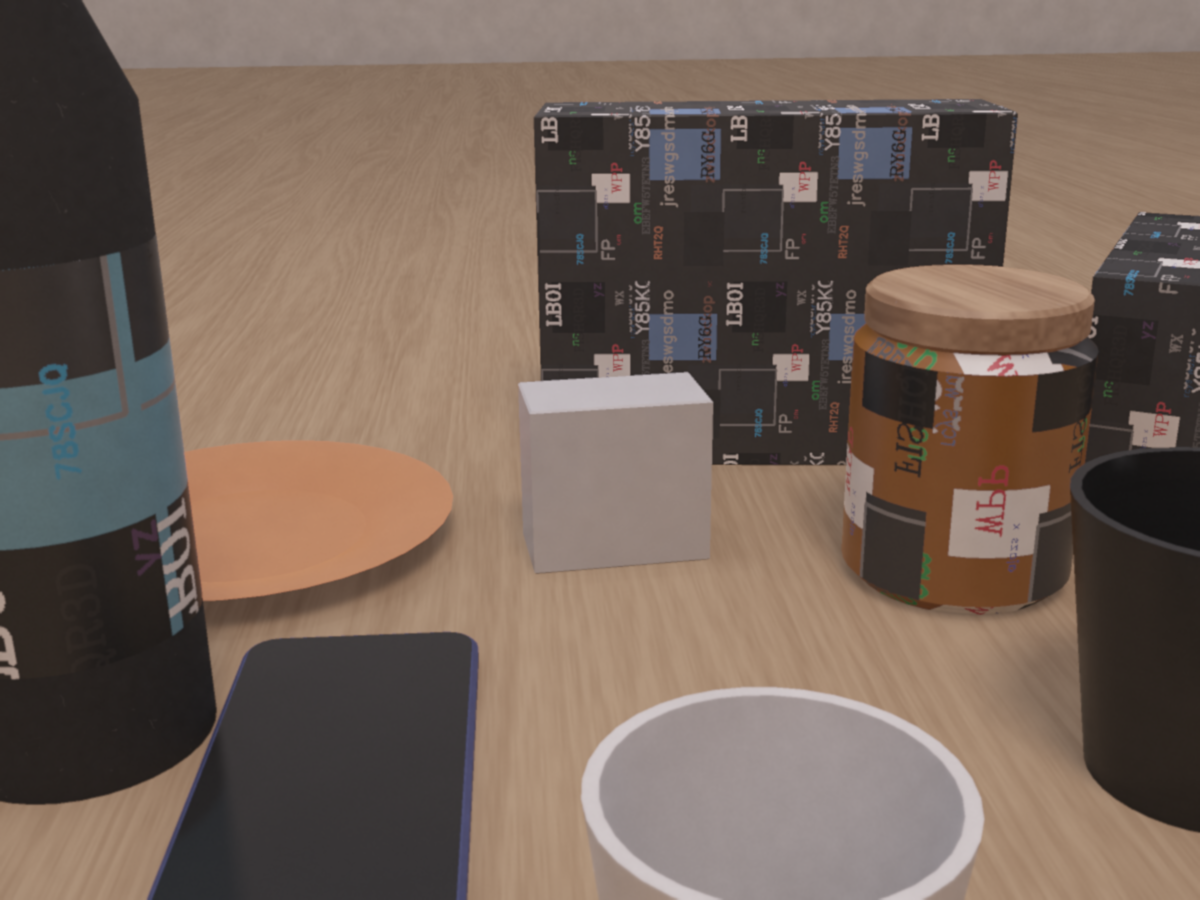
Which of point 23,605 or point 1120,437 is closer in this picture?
point 23,605

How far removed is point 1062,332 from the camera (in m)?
0.43

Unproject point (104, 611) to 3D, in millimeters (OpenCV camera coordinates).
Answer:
(-133, 43, 350)

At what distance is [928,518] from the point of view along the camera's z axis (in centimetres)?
44.9

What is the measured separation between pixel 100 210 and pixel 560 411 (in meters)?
0.19

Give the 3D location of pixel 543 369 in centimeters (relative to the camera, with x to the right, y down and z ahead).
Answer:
(-2.6, -3.7, 59.3)

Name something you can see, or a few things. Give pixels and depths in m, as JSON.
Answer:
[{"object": "box", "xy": [753, 244], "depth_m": 0.570}]

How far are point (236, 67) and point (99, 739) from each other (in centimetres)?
339.5

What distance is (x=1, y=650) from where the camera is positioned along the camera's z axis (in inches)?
13.56

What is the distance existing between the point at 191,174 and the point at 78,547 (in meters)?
1.30

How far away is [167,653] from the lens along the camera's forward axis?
369mm

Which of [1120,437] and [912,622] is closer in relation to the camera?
[912,622]

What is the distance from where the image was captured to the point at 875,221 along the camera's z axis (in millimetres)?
564

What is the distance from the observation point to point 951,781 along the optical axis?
231 mm

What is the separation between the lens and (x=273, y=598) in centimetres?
48.1

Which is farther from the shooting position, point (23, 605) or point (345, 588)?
point (345, 588)

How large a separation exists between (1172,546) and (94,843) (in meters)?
0.29

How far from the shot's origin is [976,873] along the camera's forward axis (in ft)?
1.08
